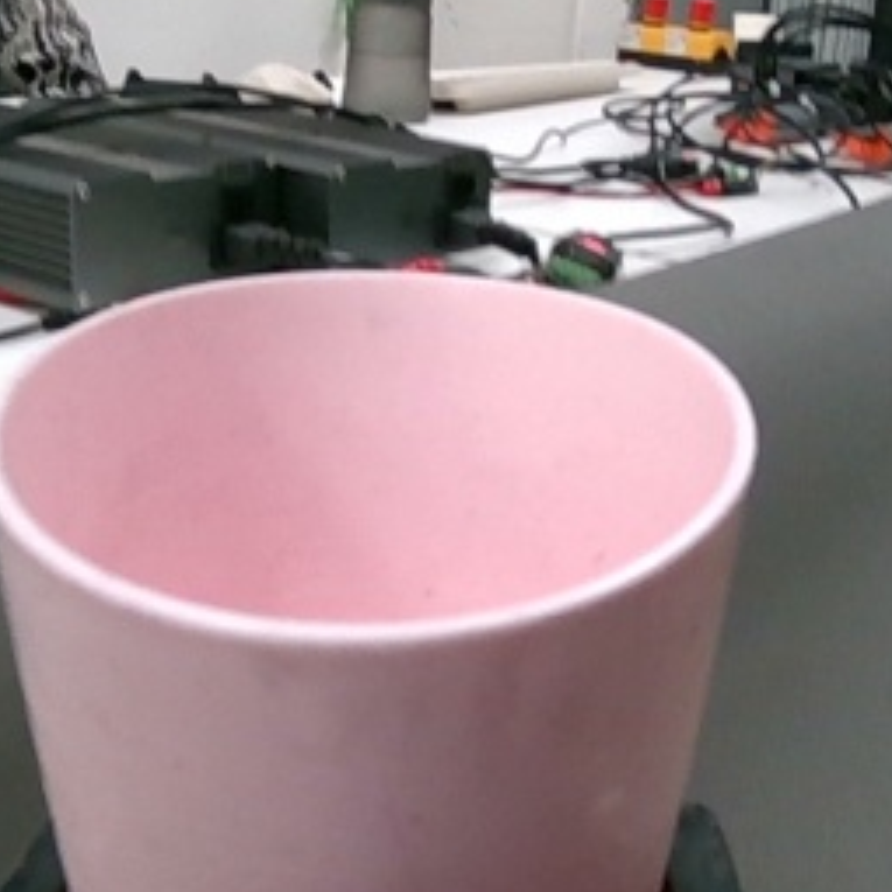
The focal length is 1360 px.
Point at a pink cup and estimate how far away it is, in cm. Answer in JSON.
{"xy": [369, 547], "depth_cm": 15.7}
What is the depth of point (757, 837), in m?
0.25
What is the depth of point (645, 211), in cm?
87.7
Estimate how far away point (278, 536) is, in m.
0.15
